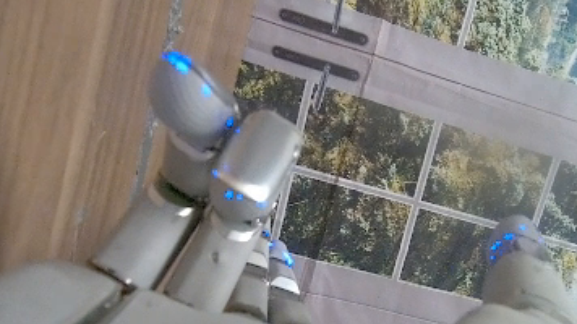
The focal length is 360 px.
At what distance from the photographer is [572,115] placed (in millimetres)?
533

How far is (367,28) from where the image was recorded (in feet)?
1.755

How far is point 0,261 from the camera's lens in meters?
0.147

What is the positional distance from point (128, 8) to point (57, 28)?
0.057 meters

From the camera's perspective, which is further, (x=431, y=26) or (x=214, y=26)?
(x=431, y=26)

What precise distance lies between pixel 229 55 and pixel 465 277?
0.457 m

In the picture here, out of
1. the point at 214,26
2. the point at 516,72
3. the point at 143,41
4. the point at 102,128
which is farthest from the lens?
the point at 516,72

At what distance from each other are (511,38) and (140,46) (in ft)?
1.703

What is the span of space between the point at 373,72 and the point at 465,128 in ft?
0.523

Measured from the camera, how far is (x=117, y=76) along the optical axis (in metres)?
0.211

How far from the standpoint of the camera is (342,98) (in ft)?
1.757

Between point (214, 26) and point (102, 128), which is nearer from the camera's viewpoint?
point (102, 128)

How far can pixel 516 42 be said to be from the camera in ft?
1.751

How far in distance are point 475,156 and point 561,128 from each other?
0.449 feet

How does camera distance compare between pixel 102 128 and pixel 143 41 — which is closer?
pixel 102 128

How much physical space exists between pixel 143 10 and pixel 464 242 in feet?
1.681

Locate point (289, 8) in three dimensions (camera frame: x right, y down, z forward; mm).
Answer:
(4, -188, 536)

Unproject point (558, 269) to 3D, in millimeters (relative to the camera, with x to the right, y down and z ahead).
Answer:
(438, 160, 536)

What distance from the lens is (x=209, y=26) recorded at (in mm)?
355

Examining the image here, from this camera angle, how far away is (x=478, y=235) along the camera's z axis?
53.9cm

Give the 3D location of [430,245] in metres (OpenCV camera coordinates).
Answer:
(0.222, 0.120, 0.539)

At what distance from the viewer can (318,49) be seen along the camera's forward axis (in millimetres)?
535

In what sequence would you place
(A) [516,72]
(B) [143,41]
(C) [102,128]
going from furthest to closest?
(A) [516,72]
(B) [143,41]
(C) [102,128]
